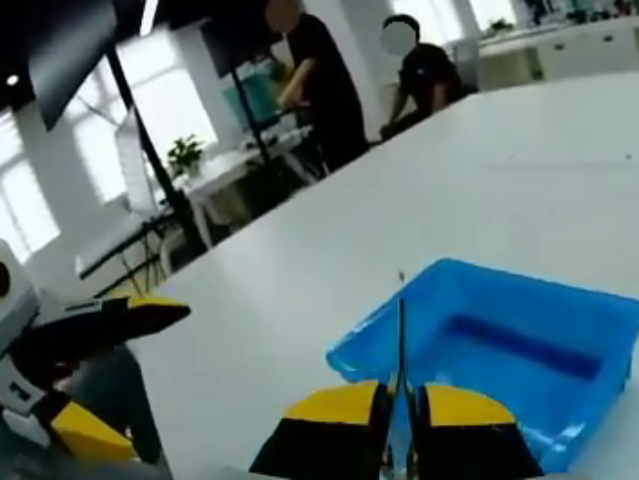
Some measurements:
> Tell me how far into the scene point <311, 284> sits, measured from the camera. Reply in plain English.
Point <311, 284> is at a depth of 47.4 cm.
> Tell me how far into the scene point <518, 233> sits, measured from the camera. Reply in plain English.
Point <518, 233> is at a depth of 36.0 cm.
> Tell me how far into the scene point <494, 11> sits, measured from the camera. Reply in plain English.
Point <494, 11> is at a depth of 444.4 cm.
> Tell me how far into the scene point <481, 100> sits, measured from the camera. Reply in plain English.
Point <481, 100> is at a depth of 100.5 cm.
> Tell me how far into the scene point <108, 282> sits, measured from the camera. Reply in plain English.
Point <108, 282> is at a depth of 375.9 cm.
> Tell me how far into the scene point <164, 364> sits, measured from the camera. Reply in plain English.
Point <164, 364> is at a depth of 45.0 cm.
